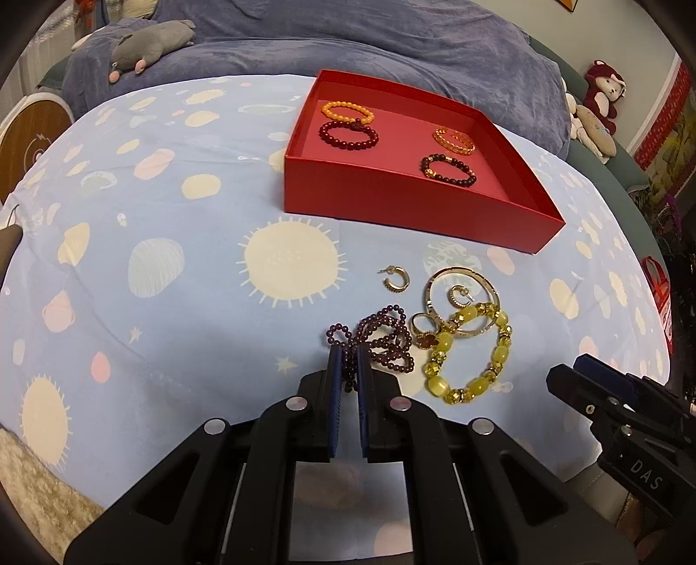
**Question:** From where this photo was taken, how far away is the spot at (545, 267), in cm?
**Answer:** approximately 21.8 centimetres

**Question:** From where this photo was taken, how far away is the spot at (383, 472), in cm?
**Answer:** approximately 11.1 centimetres

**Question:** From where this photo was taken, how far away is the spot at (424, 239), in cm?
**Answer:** approximately 19.8 centimetres

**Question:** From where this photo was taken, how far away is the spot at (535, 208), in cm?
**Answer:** approximately 21.9 centimetres

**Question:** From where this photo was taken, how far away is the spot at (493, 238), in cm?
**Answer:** approximately 20.4 centimetres

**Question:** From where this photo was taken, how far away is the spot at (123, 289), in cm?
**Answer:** approximately 13.0 centimetres

